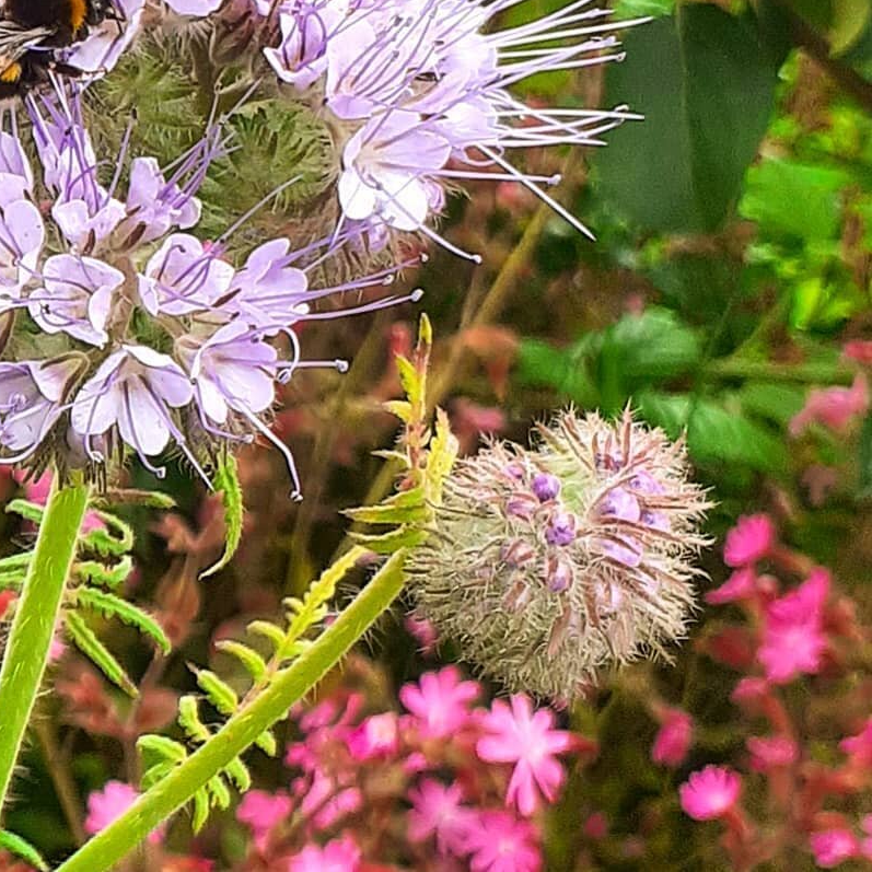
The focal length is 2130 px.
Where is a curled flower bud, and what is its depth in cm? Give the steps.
Position in the image: (564, 553)
Edge pixels: (443, 636), (686, 471)
Apparent size = sqrt((686 - 443)^2 + (636 - 471)^2) = 294 px
True size ≈ 2.3 cm
Distance from the camera = focal length * true size / apparent size = 2130 * 2.3 / 294 = 16.7 cm
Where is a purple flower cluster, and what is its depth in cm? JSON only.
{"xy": [201, 109], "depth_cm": 15.2}
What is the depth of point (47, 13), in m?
0.149
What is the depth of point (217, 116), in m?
0.151
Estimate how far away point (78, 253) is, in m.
0.145
